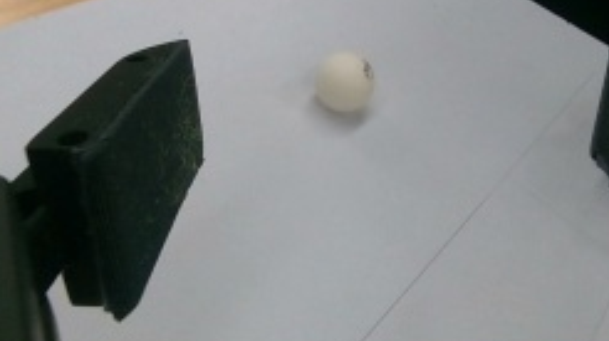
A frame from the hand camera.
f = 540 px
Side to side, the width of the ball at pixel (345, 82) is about 3.7 centimeters.
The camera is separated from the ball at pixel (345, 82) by 34.3 centimeters.
